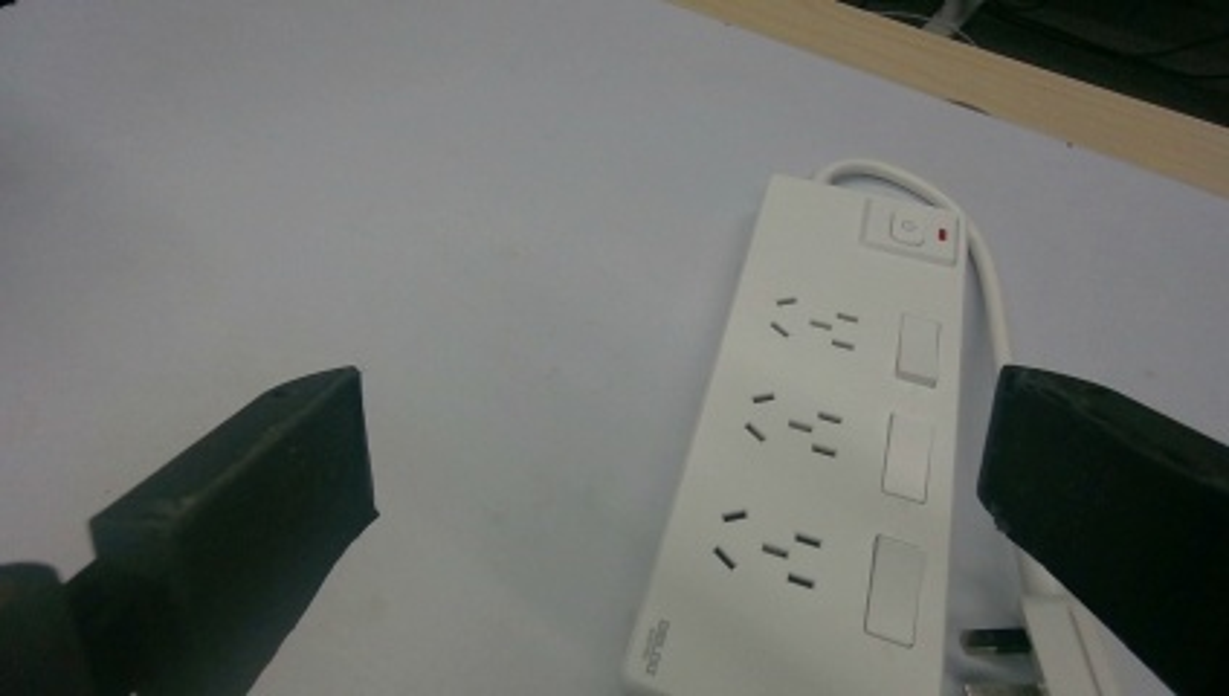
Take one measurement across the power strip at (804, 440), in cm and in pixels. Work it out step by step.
Real size ~ 8.7 cm
Endpoints: (695, 434), (955, 449)
Apparent size = sqrt((955 - 695)**2 + (449 - 434)**2) = 260 px
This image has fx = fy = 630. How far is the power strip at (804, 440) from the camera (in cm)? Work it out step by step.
Depth = focal length * real size / apparent size = 630 * 8.7 / 260 = 21.1 cm
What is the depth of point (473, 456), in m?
0.239
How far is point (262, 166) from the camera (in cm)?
32.8
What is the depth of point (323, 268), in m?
0.290
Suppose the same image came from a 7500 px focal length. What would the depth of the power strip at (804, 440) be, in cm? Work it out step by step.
Depth = focal length * real size / apparent size = 7500 * 8.7 / 260 = 251.0 cm
